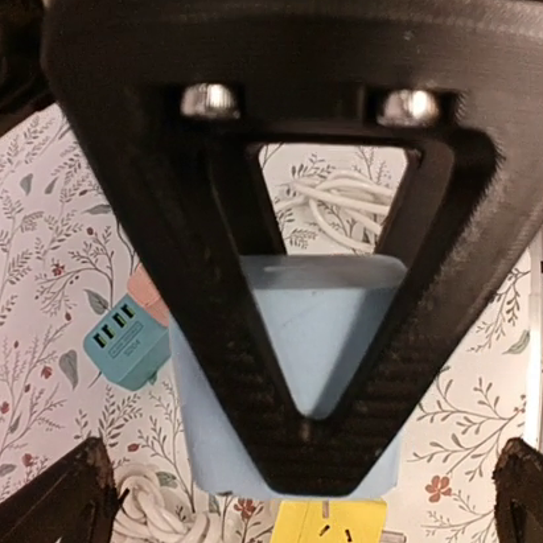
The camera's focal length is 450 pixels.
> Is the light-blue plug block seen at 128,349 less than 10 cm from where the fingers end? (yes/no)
no
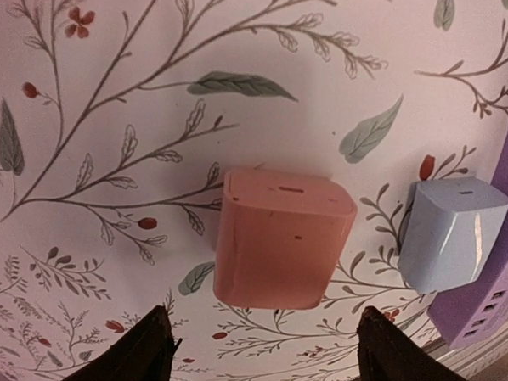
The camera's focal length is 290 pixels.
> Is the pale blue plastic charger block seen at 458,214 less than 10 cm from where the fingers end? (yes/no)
yes
